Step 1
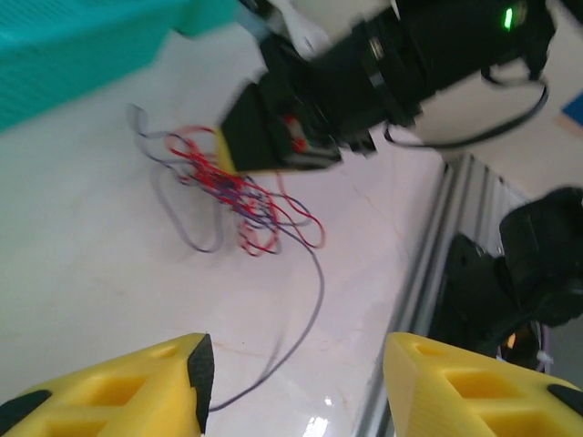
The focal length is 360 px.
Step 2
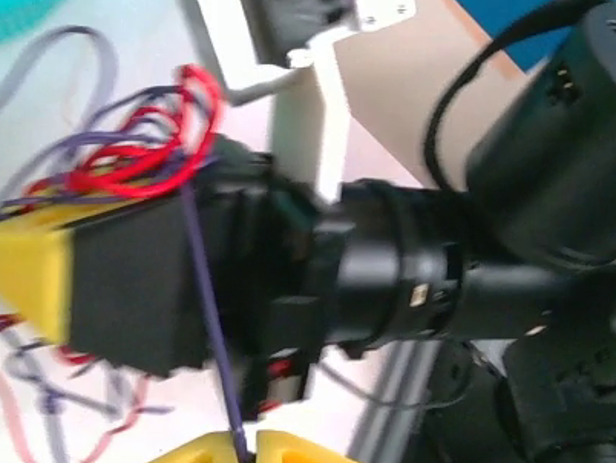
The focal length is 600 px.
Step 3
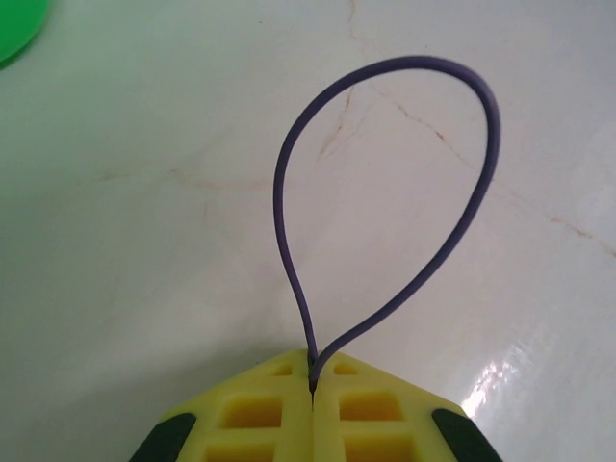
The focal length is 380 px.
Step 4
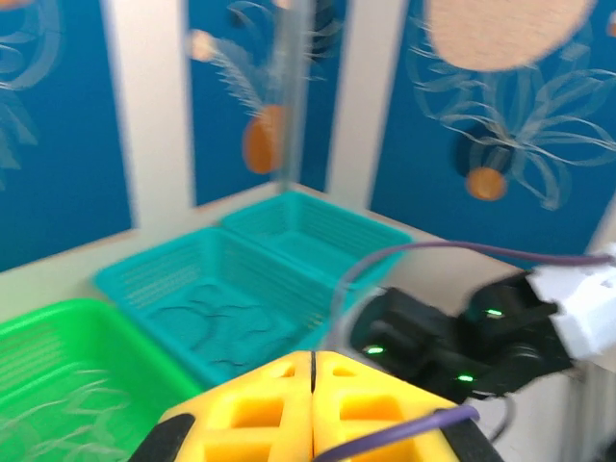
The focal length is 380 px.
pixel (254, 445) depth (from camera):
5.9 cm.
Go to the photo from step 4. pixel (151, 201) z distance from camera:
69.4 cm.
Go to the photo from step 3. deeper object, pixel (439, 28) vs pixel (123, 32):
Pixel (439, 28).
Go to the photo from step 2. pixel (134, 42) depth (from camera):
46.5 cm.
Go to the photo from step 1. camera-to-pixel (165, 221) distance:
29.0 cm.
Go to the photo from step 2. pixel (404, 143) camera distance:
68.7 cm.
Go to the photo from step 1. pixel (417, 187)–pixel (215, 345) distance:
33.5 cm.
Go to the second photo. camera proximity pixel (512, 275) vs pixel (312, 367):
Pixel (312, 367).
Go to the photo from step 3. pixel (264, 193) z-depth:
11.3 cm.
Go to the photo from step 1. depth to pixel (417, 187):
47.0 cm.
